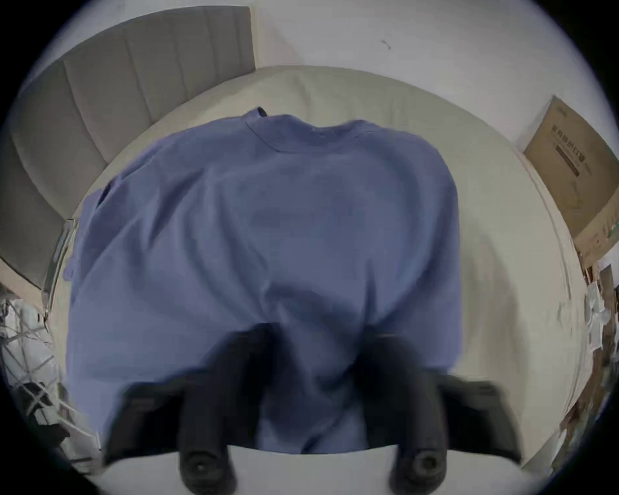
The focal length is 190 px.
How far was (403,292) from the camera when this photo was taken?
140 millimetres

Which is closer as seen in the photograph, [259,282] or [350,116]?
[259,282]

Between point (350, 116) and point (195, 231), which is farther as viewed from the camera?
point (350, 116)

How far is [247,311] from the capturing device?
0.14 m

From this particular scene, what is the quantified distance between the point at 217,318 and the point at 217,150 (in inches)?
8.11

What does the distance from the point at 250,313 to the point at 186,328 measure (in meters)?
0.07

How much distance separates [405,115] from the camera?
0.27 meters

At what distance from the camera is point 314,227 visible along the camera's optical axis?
0.16m

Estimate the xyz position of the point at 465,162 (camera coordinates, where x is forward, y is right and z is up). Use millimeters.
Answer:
(201, 240, 132)

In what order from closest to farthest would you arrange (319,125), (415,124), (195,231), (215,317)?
1. (215,317)
2. (195,231)
3. (319,125)
4. (415,124)

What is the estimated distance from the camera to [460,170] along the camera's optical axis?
18.7 cm

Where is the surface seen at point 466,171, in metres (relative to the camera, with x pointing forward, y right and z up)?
(0.188, 0.222, 0.108)

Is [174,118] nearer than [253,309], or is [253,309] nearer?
[253,309]

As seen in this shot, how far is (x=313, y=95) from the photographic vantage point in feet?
0.94

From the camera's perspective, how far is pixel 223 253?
0.16m

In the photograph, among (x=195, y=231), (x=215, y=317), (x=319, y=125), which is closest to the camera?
(x=215, y=317)

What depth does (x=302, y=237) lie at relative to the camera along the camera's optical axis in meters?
0.16

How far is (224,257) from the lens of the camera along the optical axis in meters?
0.16

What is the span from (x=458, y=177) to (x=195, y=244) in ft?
1.04

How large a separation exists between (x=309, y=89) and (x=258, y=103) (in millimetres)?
134

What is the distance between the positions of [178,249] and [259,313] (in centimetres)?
10.7

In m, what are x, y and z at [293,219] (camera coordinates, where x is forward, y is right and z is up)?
(0.166, -0.015, 0.025)

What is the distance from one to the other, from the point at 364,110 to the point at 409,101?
22.4 centimetres
